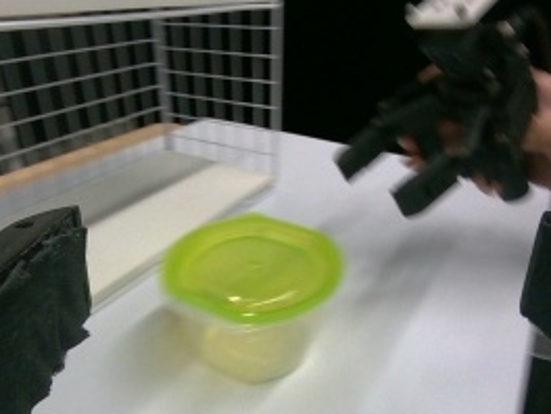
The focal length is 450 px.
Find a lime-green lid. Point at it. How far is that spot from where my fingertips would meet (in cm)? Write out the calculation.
Where the fingertips would meet: pixel (301, 241), depth ~ 11.4 cm
Lime-green lid: pixel (251, 268), depth ~ 27.4 cm
Ahead = object depth - fingertip depth = 27.4 - 11.4 = 16.0 cm
Right of the fingertips ~ -1.7 cm
Down from the fingertips ~ 2.7 cm
Total distance = sqrt(ahead**2 + right**2 + down**2) = sqrt(16.0**2 + (-1.7)**2 + 2.7**2) = 16.3 cm
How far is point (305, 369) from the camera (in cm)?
27.3
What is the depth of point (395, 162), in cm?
57.5
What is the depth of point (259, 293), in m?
0.252
